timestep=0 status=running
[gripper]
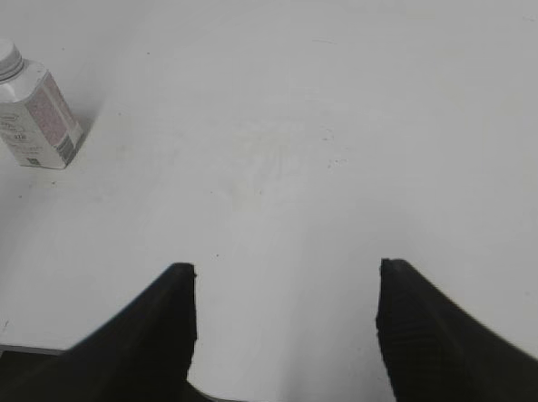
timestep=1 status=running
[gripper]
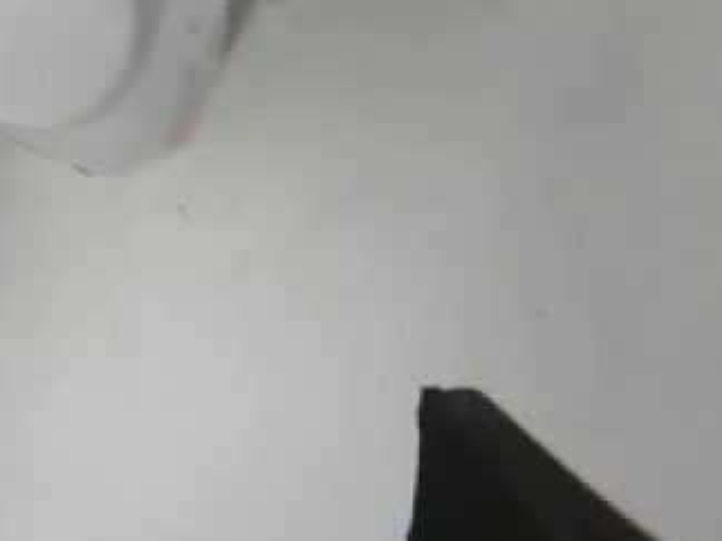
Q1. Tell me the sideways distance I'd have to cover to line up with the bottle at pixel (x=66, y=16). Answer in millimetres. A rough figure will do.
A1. Left by 20 mm.

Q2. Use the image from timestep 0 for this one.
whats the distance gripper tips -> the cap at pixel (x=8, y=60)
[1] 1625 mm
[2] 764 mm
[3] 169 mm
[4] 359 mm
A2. 4

